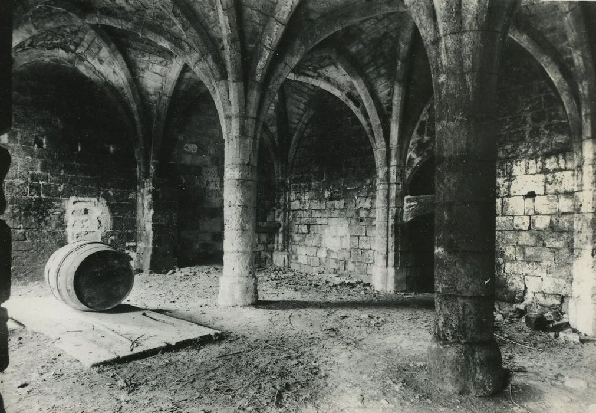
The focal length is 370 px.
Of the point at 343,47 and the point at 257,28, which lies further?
the point at 343,47

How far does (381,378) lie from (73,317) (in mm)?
4016

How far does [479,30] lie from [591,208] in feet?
11.5

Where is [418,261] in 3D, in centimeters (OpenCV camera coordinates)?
(258, 118, 790)

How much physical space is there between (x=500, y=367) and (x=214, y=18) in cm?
561

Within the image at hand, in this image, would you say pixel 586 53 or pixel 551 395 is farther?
pixel 586 53

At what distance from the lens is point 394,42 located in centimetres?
672

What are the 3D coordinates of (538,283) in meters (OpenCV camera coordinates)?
(3.83, 1.23, 5.88)

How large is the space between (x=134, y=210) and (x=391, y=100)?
6636 mm

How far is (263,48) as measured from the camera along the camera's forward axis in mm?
5707

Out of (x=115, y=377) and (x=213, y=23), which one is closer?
(x=115, y=377)

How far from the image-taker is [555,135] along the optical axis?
569cm

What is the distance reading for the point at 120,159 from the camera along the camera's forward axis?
9.07 meters

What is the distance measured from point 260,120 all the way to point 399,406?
4.59m

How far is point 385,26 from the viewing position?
632cm

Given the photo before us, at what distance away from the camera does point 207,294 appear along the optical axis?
22.5 ft

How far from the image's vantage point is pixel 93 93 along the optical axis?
858cm

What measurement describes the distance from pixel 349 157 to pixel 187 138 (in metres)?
4.22

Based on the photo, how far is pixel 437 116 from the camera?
3.07 m

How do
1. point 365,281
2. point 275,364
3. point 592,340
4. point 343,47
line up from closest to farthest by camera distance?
point 275,364 < point 592,340 < point 343,47 < point 365,281

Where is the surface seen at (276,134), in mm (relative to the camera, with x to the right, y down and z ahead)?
(-622, -2058, 10523)

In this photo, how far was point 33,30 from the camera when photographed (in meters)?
5.91

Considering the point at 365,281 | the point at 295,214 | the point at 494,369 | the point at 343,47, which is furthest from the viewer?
the point at 295,214
